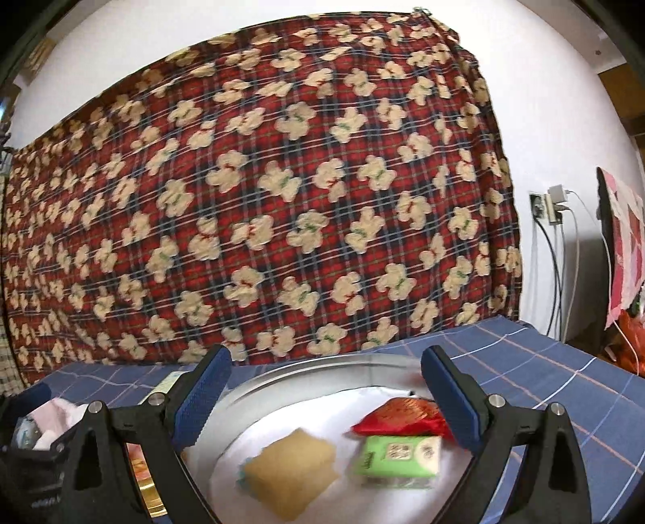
From this vantage point, how far off is the spot at (265,110)? Roughly is fine. Reply in plain English.
Answer:
The camera is 37 cm from the spot at (265,110).
From this vantage point, how far off is the spot at (481,212)? Roughly is fine. Reply in plain English.
Answer:
The camera is 47 cm from the spot at (481,212).
From this vantage point, how far off is the spot at (525,328)? Roughly is fine. Reply in plain English.
Answer:
The camera is 38 cm from the spot at (525,328).
From this vantage point, how far off is the spot at (152,205)? Roughly is fine. Reply in plain English.
Answer:
The camera is 37 cm from the spot at (152,205).
From this vantage point, how far off is the spot at (129,402)? Roughly is fine. Reply in plain English.
Answer:
The camera is 28 cm from the spot at (129,402).
From this vantage point, how far off is the spot at (372,136)? Roughly is fine. Reply in plain English.
Answer:
The camera is 42 cm from the spot at (372,136).
